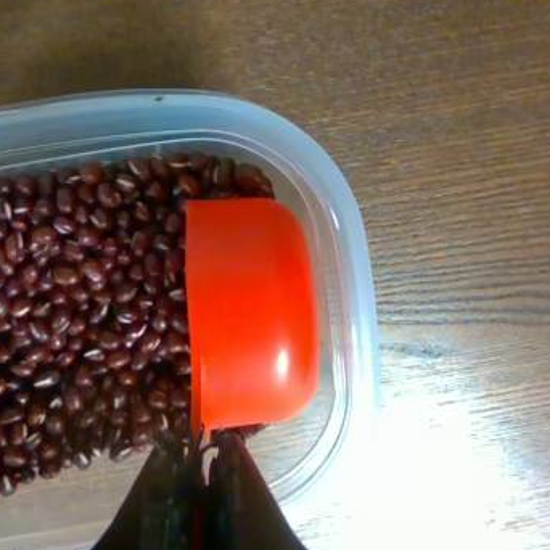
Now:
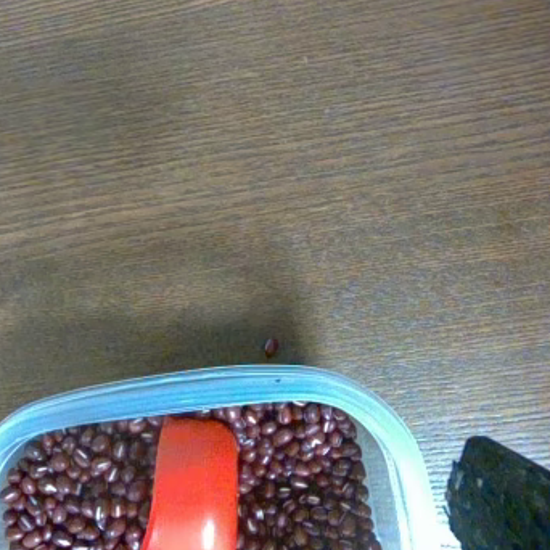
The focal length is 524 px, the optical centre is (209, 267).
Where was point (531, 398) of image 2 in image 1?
[477, 172]
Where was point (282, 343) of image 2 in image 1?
hidden
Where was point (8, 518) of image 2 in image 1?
out of view
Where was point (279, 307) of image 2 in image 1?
[172, 60]
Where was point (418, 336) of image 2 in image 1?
[352, 98]
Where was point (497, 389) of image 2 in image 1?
[440, 164]
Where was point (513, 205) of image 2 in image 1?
out of view
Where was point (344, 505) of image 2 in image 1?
hidden
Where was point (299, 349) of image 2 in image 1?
hidden
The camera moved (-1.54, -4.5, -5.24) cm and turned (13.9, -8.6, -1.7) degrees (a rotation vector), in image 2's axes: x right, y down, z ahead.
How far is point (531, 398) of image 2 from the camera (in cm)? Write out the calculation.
Same point in image 1: (477, 172)
Lens distortion: small
Corrected for the turn = (477, 172) rotated by (-13.9, 8.6, 1.7) degrees = (582, 307)
Parallax in y = 307 - 398 = -91 px
Pixels from centre = 307 - 267 = 40 px
Depth = (focal length · move down - pixels from centre · move ahead) / parallax = (524 · (-4.5) - 40 · (-5.24)) / (-91) = (-2358 - (-209.6)) / (-91) = -2148.4 / (-91) = 23.6 cm
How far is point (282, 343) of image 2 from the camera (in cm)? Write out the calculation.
Same point in image 1: hidden, so can't triangulate
Depth by eye ≈ 24.4 cm
